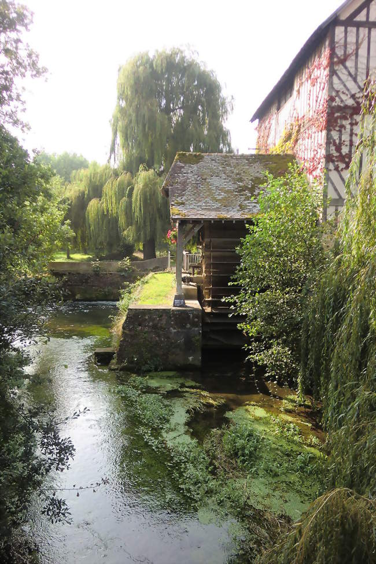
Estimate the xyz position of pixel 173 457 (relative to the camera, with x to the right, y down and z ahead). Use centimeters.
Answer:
(-20, 235, 539)

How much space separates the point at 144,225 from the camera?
59.2 feet

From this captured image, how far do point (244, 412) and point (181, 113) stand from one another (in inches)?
608

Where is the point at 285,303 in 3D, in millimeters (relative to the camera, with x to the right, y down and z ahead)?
(1624, 366, 6691)

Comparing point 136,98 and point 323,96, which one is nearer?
point 323,96

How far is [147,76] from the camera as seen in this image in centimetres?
1812

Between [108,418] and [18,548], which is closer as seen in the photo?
[18,548]

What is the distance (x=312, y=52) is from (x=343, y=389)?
9367mm

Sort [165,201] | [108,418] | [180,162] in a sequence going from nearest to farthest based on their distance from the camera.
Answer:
1. [108,418]
2. [180,162]
3. [165,201]

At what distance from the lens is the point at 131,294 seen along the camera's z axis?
13.3m

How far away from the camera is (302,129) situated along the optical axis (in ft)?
35.3

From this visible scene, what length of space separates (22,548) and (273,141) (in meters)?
13.5

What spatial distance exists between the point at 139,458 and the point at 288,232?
13.2 feet

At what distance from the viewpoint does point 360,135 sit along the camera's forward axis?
4207 mm

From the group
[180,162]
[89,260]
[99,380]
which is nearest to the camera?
[99,380]

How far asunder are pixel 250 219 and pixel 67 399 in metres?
5.30

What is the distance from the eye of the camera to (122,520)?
4.23 m

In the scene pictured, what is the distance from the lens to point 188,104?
18531 mm

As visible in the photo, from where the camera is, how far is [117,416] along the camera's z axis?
6.64m

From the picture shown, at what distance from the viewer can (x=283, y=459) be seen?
5387mm

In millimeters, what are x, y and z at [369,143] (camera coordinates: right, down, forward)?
(1839, -1403, 4059)

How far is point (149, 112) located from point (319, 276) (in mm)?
14913

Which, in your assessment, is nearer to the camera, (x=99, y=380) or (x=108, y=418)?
(x=108, y=418)
